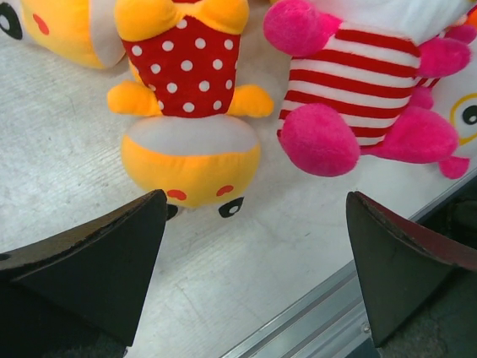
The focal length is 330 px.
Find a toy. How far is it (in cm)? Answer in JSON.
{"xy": [359, 39], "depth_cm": 17.0}
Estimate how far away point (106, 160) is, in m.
0.317
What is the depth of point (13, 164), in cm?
29.5
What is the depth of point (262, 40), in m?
0.369
